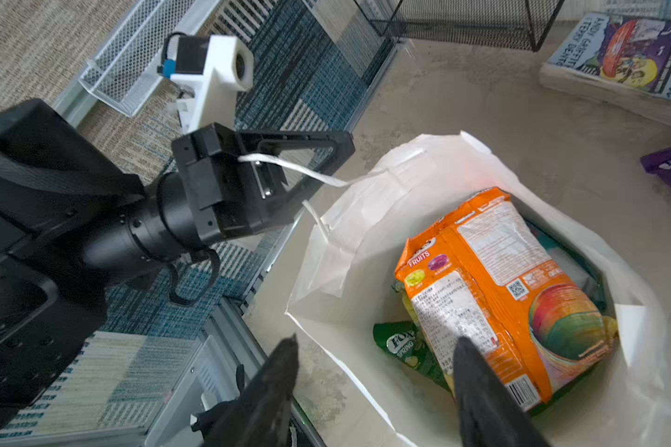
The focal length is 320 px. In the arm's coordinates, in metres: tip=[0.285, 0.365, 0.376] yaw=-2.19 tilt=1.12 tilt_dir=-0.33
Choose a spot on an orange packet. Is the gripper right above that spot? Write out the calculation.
Orange packet: pixel (503, 287)
Where the gripper would land: (531, 383)
Gap right in the image ~ 0.018 m, ignoring height (the point only appears left of the landing spot because of the viewpoint)
Gap up in the image ~ 0.056 m
Image right, in the arm's axes = (cos(yaw), sin(yaw)) = (cos(-2.19), sin(-2.19)) = (-0.580, -0.814)
Image up, in the arm's axes = (-sin(yaw), cos(yaw)) = (0.814, -0.580)
Move = gap right * image right + gap up * image up = 0.018 * (-0.580, -0.814) + 0.056 * (0.814, -0.580) = (0.035, -0.047) m
Goal = tip + move = (0.285, 0.365) + (0.035, -0.047) = (0.320, 0.318) m
Length of the move = sqrt(0.035**2 + (-0.047)**2) = 0.059 m
Lined up (within 0.02 m)? 0.059 >= 0.02, so no
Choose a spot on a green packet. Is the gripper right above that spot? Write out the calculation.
Green packet: pixel (404, 347)
Where the gripper would land: (531, 383)
Gap right in the image ~ -0.100 m
Gap up in the image ~ 0.030 m
Image right, in the arm's axes = (cos(yaw), sin(yaw)) = (cos(-2.19), sin(-2.19)) = (-0.580, -0.814)
Image up, in the arm's axes = (-sin(yaw), cos(yaw)) = (0.814, -0.580)
Move = gap right * image right + gap up * image up = -0.100 * (-0.580, -0.814) + 0.030 * (0.814, -0.580) = (0.082, 0.064) m
Goal = tip + move = (0.285, 0.365) + (0.082, 0.064) = (0.367, 0.429) m
Length of the move = sqrt(0.082**2 + 0.064**2) = 0.104 m
Lined up (within 0.02 m)? 0.104 >= 0.02, so no
